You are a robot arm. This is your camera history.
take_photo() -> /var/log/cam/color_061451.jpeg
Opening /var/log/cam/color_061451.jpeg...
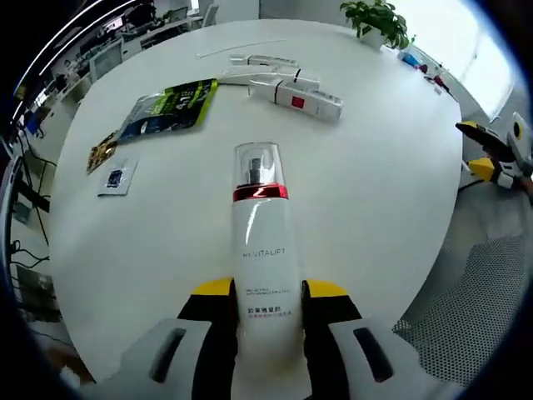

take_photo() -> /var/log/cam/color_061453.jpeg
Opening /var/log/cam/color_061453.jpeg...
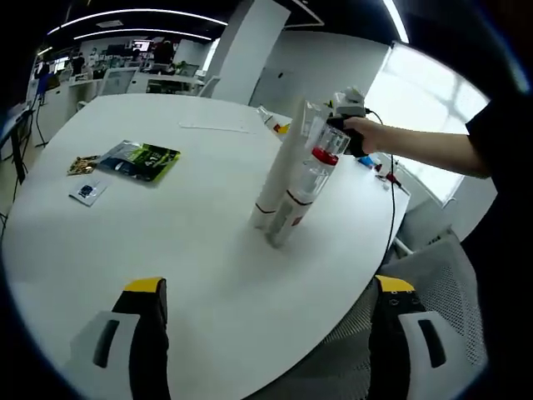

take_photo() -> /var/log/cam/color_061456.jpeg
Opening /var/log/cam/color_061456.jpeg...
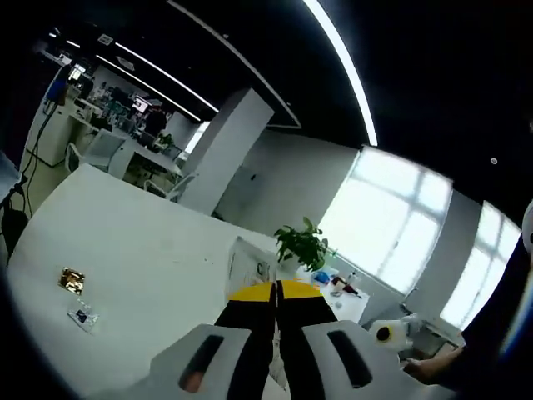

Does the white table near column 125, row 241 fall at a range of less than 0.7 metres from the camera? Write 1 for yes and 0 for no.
1
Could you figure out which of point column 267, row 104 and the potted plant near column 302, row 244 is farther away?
point column 267, row 104
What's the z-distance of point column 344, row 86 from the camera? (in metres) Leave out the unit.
1.922
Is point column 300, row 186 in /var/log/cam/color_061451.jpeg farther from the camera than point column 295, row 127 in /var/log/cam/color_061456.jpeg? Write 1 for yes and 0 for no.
0
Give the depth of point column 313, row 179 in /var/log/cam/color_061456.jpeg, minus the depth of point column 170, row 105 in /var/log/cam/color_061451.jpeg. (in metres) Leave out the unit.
2.811
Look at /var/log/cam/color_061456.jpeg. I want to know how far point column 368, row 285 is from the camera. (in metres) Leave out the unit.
1.922
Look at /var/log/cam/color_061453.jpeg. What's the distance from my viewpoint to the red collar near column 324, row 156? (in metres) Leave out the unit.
0.225
